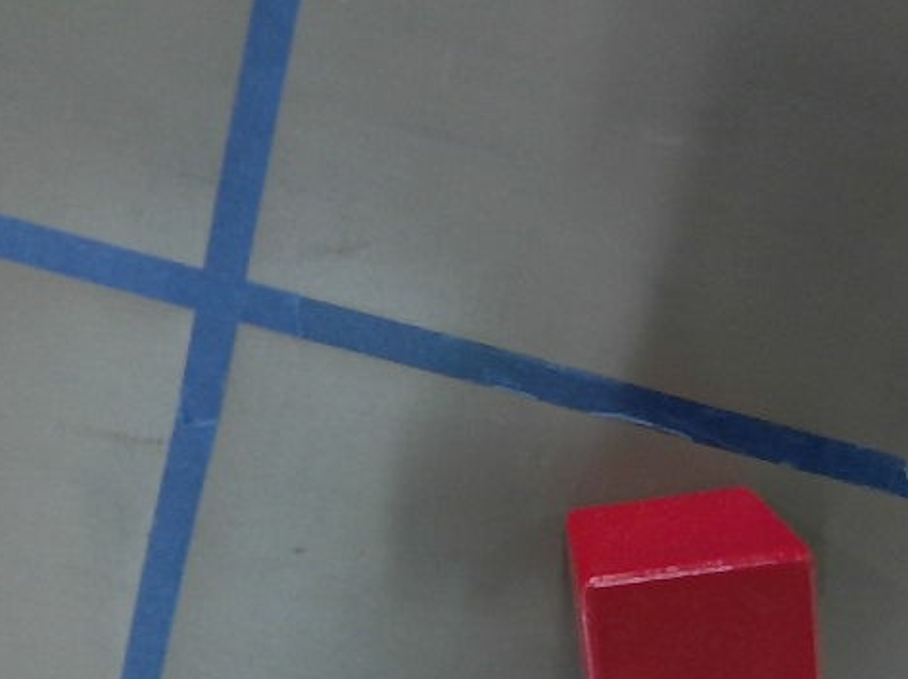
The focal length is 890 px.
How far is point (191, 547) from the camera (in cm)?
21.3
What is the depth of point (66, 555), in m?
0.211
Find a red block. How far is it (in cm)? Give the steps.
Location: (692, 582)
Edges: (584, 649), (813, 619)
Size in the image = sqrt((813 - 584)**2 + (649 - 619)**2) = 231 px
Actual size ~ 4.4 cm
Depth = focal length * actual size / size in the image = 890 * 4.4 / 231 = 17.0 cm
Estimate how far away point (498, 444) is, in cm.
21.2
